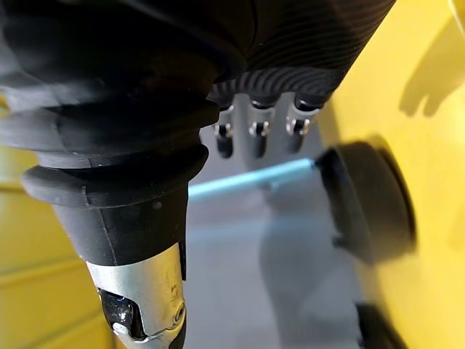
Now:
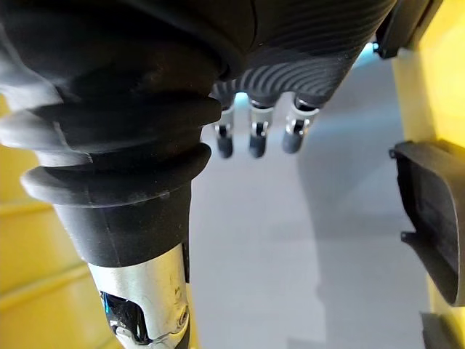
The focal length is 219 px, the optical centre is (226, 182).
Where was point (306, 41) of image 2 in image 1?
on the gripper
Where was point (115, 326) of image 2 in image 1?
on the gripper
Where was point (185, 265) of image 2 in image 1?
on the gripper
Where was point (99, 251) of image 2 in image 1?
on the gripper
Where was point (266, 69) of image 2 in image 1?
on the gripper
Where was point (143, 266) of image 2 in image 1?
on the gripper
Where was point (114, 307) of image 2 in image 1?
on the gripper
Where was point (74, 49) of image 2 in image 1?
on the gripper
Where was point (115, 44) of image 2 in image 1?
on the gripper
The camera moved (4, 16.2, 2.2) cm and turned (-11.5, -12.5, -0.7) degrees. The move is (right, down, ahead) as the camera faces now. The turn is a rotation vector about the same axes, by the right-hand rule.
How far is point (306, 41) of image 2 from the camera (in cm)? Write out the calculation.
In image 1: it moves with the camera, so can't triangulate
Depth ~ 7.9 cm
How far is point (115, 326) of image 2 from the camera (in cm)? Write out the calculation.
In image 1: it moves with the camera, so can't triangulate
Depth ~ 8.3 cm
